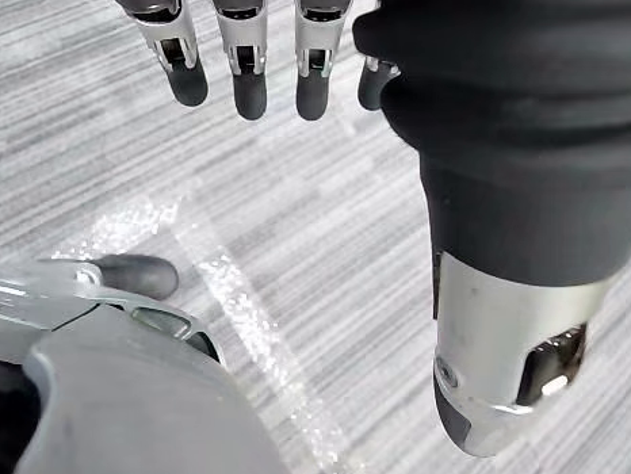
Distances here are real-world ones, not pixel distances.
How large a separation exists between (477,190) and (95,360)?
0.13m

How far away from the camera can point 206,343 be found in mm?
223

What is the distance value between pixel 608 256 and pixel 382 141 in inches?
25.37

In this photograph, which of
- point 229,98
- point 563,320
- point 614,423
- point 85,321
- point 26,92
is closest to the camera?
point 563,320

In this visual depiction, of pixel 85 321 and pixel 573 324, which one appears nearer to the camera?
pixel 573 324

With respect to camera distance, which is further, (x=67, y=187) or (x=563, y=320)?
(x=67, y=187)

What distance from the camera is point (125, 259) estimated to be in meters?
0.52

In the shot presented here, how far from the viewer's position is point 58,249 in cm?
49.9

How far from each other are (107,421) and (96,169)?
0.49 metres

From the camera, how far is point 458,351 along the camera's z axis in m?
0.09

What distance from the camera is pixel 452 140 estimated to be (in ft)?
0.20

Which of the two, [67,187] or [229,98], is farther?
[229,98]

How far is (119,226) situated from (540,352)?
537 mm

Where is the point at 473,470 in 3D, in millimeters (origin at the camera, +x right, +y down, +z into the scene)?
(265, 393, 734)

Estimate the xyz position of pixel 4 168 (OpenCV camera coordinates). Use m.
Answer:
(-0.381, -0.084, 0.477)

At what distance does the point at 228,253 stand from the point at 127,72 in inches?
11.18

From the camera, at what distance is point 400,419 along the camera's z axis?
68.4 cm

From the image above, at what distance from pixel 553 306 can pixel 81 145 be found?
1.867ft

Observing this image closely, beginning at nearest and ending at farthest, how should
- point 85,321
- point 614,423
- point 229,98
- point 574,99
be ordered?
point 574,99, point 85,321, point 229,98, point 614,423

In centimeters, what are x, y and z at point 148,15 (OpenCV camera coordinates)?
(-5.1, -6.8, 11.9)

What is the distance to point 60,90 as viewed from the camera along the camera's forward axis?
1.641ft

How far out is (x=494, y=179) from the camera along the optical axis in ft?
0.21

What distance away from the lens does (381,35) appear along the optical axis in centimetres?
6.3
